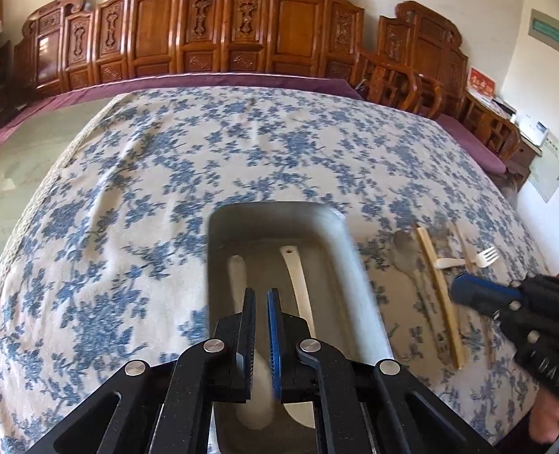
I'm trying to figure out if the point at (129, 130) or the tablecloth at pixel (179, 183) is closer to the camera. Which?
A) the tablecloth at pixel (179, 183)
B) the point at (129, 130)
A
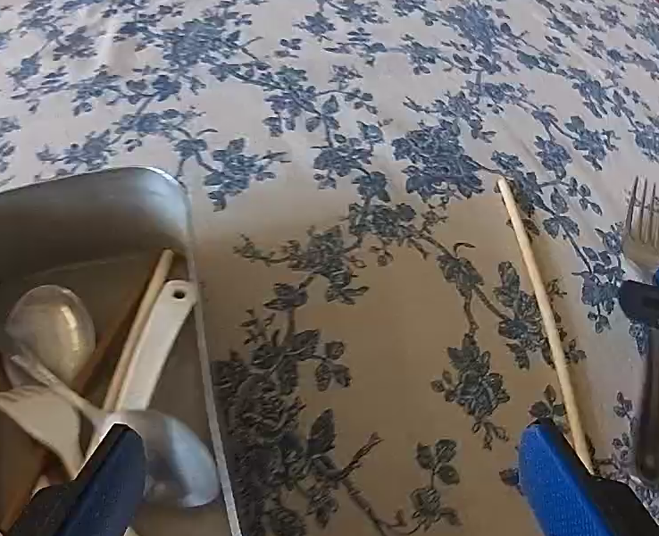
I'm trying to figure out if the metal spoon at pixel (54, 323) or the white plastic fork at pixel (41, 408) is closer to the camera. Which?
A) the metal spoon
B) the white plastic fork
B
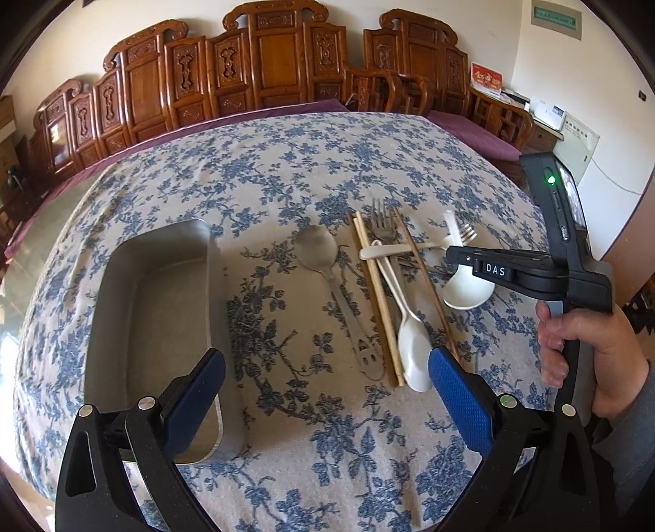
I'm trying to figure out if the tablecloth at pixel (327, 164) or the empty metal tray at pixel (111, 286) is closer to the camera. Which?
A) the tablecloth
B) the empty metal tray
B
